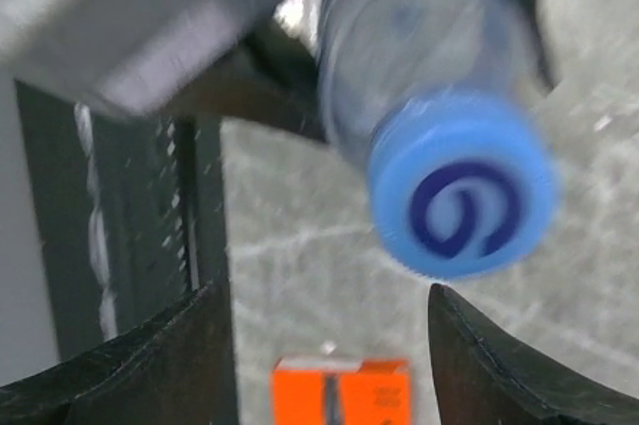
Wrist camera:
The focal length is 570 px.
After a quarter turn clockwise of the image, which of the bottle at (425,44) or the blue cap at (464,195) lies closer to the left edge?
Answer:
the blue cap
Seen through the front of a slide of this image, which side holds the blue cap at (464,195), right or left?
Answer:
right
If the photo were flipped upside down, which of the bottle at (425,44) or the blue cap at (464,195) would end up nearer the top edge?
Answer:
the blue cap
